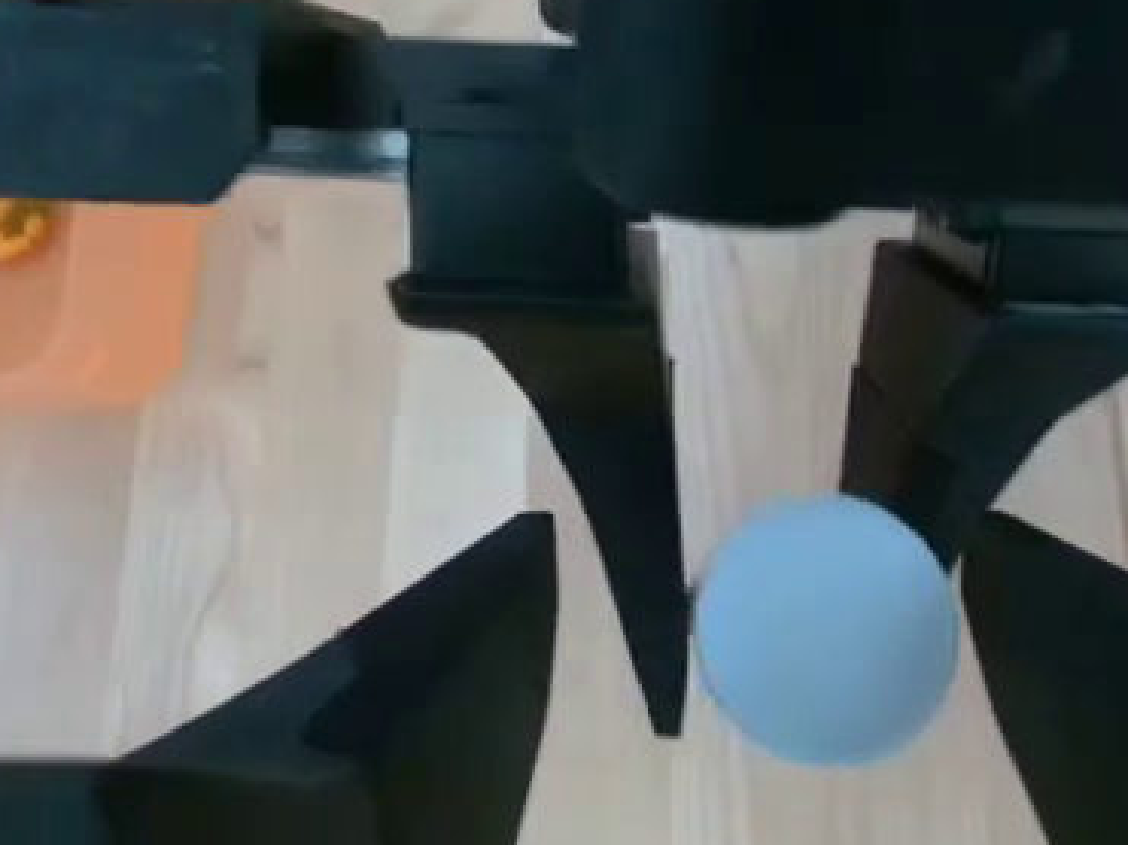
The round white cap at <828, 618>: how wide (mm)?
26
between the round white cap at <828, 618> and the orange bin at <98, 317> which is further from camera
orange bin
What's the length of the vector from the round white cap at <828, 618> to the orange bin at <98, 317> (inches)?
11.1
